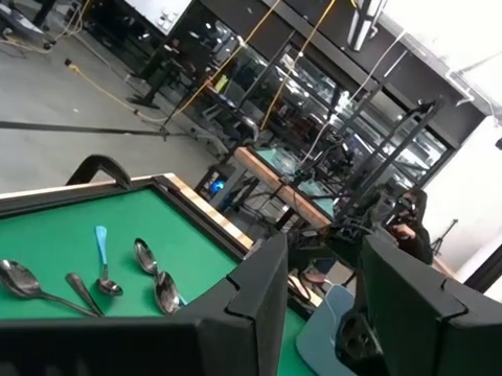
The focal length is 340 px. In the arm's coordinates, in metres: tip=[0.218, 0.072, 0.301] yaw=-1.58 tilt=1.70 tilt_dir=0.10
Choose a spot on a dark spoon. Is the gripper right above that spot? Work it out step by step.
Dark spoon: pixel (15, 276)
Going straight down, the gripper lands: below the image
Offset right in the image ≈ -0.167 m
Offset up in the image ≈ 0.235 m
Image right, in the arm's axes = (cos(yaw), sin(yaw)) = (cos(-1.58), sin(-1.58)) = (-0.009, -1.000)
Image up, in the arm's axes = (-sin(yaw), cos(yaw)) = (1.000, -0.009)
Move = offset right × image right + offset up × image up = -0.167 × (-0.009, -1.000) + 0.235 × (1.000, -0.009) = (0.237, 0.165) m
Target = tip + move = (0.218, 0.072) + (0.237, 0.165) = (0.455, 0.237) m
Distance to move = √(0.237² + 0.165²) = 0.289 m
Lined up (within 0.02 m)? 0.289 ≥ 0.02, so no
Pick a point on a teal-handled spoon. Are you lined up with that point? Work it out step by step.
Teal-handled spoon: pixel (108, 286)
Going straight down, the gripper lands: below the image
Offset right in the image ≈ -0.093 m
Offset up in the image ≈ 0.313 m
Image right, in the arm's axes = (cos(yaw), sin(yaw)) = (cos(-1.58), sin(-1.58)) = (-0.009, -1.000)
Image up, in the arm's axes = (-sin(yaw), cos(yaw)) = (1.000, -0.009)
Move = offset right × image right + offset up × image up = -0.093 × (-0.009, -1.000) + 0.313 × (1.000, -0.009) = (0.314, 0.090) m
Target = tip + move = (0.218, 0.072) + (0.314, 0.090) = (0.532, 0.162) m
Distance to move = √(0.314² + 0.090²) = 0.327 m
Lined up (within 0.02 m)? 0.327 ≥ 0.02, so no
